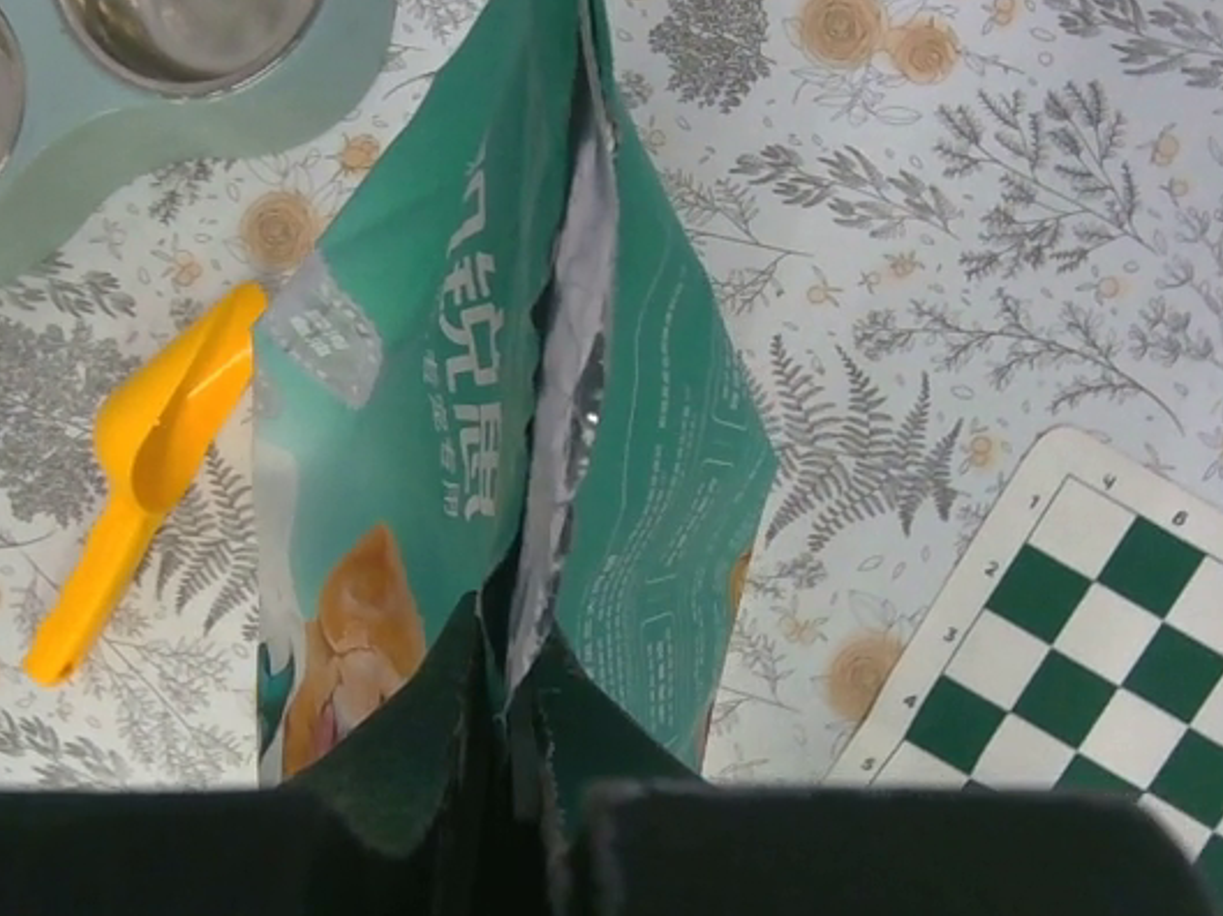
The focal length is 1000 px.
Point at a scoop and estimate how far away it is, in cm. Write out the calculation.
Pixel: (162, 415)
Endpoints: (96, 454), (177, 499)
Apparent size = sqrt((177 - 96)^2 + (499 - 454)^2) = 93 px
Physical size ≈ 4.4 cm
Distance from the camera = focal length * physical size / apparent size = 1000 * 4.4 / 93 = 47.3 cm
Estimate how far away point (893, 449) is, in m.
0.481
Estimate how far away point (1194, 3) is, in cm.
45.9
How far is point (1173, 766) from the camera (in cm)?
47.5
